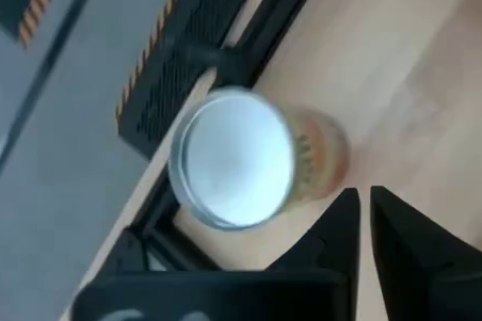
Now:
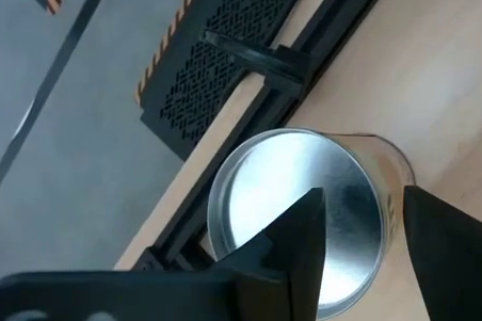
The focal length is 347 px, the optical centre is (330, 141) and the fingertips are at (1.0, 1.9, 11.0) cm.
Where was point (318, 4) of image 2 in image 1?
[256, 10]
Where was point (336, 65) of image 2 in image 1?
[275, 60]
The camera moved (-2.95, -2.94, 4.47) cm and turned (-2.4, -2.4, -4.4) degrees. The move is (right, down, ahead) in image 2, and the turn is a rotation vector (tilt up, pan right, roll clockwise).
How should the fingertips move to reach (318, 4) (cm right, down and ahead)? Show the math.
In image 1: (256, 10)
Lens distortion: small
Without the rotation = (256, 10) rotated by (2.4, 2.4, 4.4) degrees = (281, -11)
Disparity in x = 281 − 318 = -37 px
Pixels from centre = 281 − 330 = -49 px
Depth = (focal length × move right − pixels from centre × move ahead) / disparity = (347 × (-2.95) − (-49) × 4.47) / (-37) = (-1023.65 − (-219.03)) / (-37) = -804.62 / (-37) = 21.7 cm
Right of the camera = (x − centre x) × depth / focal length = (318 − 330) × 21.7 / 347 = -0.8 cm
Down from the camera = (y − centre y) × depth / focal length = (4 − 141) × 21.7 / 347 = -8.6 cm
Offset = (right, down, depth) − fingertips = (-0.8, -8.6, 21.7) − (1.0, 1.9, 11.0) = (-1.8, -10.5, 10.7) cm
Would the fingertips close on that exact spot? no
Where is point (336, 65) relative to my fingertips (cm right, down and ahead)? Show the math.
In image 1: (275, 60)
Lens distortion: small
Without the rotation = (275, 60) rotated by (2.4, 2.4, 4.4) degrees = (296, 42)
Disparity in x = 296 − 336 = -40 px
Pixels from centre = 296 − 330 = -34 px
Depth = (focal length × move right − pixels from centre × move ahead) / disparity = (347 × (-2.95) − (-34) × 4.47) / (-40) = (-1023.65 − (-151.98)) / (-40) = -871.67 / (-40) = 21.8 cm
Right of the camera = (x − centre x) × depth / focal length = (336 − 330) × 21.8 / 347 = 0.4 cm
Down from the camera = (y − centre y) × depth / focal length = (65 − 141) × 21.8 / 347 = -4.8 cm
Offset = (right, down, depth) − fingertips = (0.4, -4.8, 21.8) − (1.0, 1.9, 11.0) = (-0.6, -6.7, 10.8) cm
Would the fingertips close on that exact spot? no
